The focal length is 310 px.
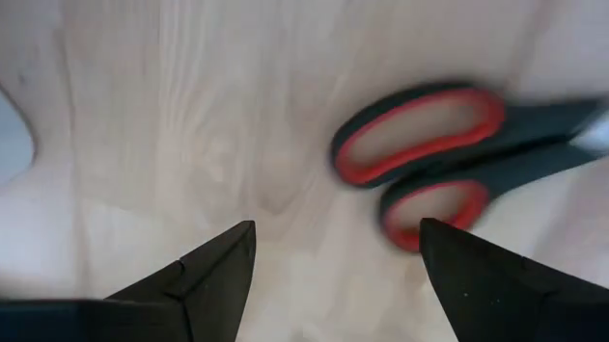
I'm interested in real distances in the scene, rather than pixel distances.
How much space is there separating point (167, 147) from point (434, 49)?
134 mm

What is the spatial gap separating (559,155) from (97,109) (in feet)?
0.71

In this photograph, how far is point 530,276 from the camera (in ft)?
0.21

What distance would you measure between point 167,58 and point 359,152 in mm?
98

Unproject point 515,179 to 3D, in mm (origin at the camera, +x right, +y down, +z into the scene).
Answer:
(93, 4, 135)

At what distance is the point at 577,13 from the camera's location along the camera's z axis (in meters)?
0.11

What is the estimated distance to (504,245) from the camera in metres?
0.15

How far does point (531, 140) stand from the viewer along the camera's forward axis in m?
0.13

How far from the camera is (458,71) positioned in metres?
0.12

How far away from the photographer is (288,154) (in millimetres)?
153

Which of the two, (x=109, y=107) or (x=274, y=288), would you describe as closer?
(x=109, y=107)

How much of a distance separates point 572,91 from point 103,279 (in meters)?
0.29

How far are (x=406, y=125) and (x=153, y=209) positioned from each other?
0.15 metres

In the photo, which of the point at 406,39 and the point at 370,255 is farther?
the point at 370,255

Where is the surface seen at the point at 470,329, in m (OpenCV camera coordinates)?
(0.042, 0.040, 0.077)

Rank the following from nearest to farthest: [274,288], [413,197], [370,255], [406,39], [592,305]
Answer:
[592,305] → [406,39] → [413,197] → [370,255] → [274,288]

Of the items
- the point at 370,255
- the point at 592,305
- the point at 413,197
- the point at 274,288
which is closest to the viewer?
the point at 592,305

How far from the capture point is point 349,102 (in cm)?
13.6

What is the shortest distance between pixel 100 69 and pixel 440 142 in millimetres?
162

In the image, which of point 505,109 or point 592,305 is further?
point 505,109

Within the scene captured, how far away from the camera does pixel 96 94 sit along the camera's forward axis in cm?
15.7

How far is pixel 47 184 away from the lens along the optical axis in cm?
19.2

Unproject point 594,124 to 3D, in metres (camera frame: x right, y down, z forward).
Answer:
(0.112, -0.018, 0.120)
